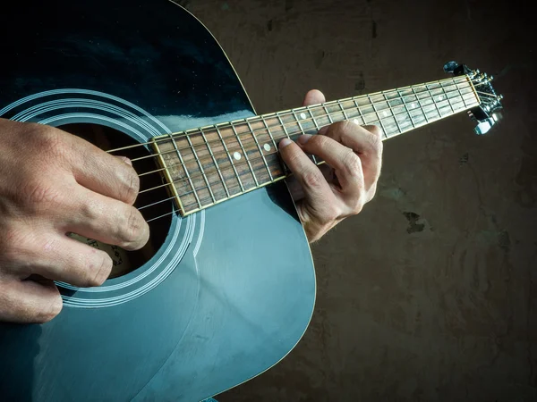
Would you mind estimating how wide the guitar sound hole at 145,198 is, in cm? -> About 9.5 centimetres.
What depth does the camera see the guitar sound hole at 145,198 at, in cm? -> About 47.6 centimetres.
